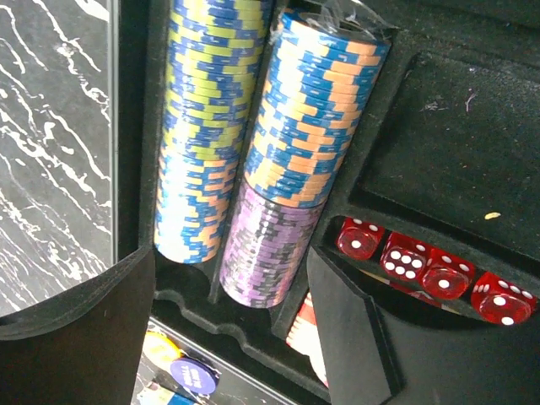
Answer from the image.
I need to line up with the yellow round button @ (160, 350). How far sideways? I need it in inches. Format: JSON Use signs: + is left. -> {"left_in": 2.5}
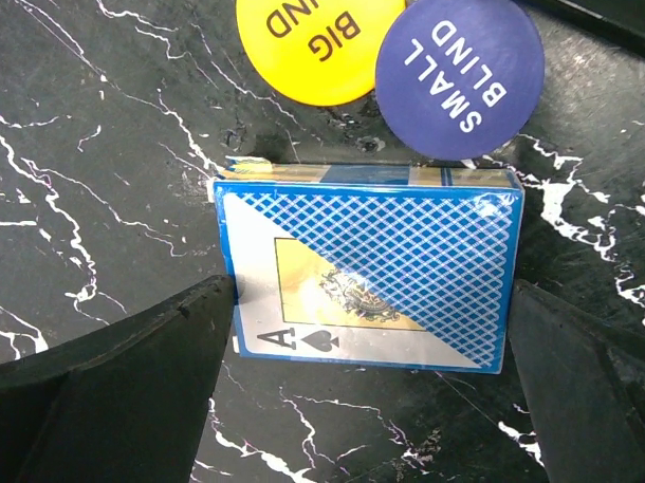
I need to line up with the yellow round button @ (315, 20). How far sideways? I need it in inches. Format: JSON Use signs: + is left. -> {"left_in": 0.6}
